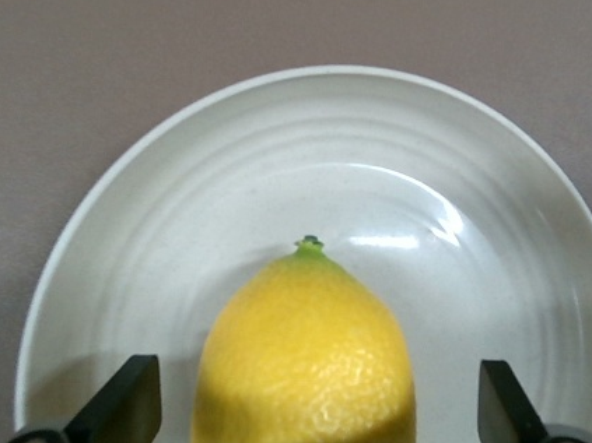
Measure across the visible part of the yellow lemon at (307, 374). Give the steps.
Real span: about 5.6 cm
Endpoints: (199, 374), (412, 374)
Apparent span = 412 - 199 = 213 px
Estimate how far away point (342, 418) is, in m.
0.128
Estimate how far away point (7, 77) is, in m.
0.181
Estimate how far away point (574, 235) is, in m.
0.193
